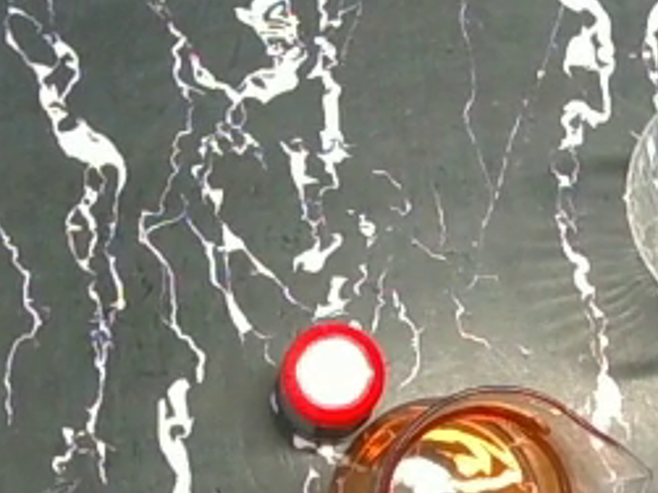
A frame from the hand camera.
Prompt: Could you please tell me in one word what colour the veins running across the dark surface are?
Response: White

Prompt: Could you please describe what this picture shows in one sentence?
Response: A dark surface with white marble-like veins holds a round item with a red rim and white top, an amber-coloured transparent container, and part of a clear object at the right edge.

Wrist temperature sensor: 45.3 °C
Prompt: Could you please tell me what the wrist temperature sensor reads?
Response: The wrist temperature sensor reads 45.3 °C.

Prompt: From where this photo was taken, how far away is the small red cap at (331, 373)?
Response: ~34.8 cm

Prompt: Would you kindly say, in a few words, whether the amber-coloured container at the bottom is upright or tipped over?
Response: It is upright.

